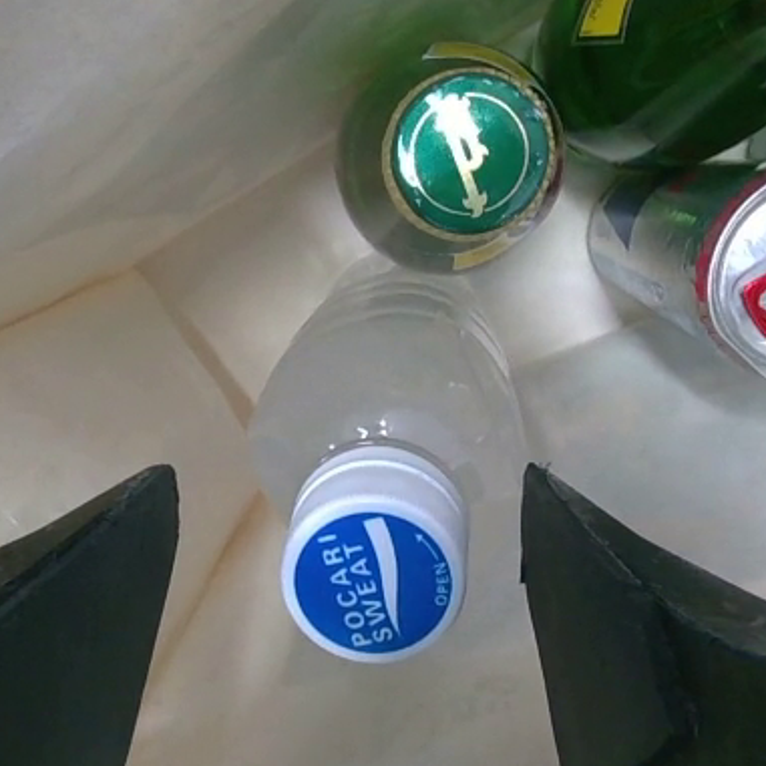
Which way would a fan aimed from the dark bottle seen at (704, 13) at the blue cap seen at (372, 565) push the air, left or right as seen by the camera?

Left.

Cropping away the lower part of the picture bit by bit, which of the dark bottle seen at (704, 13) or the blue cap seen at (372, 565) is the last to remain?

The dark bottle.

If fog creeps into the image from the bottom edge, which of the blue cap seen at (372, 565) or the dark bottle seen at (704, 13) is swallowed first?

The blue cap.

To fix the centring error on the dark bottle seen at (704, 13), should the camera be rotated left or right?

Right.

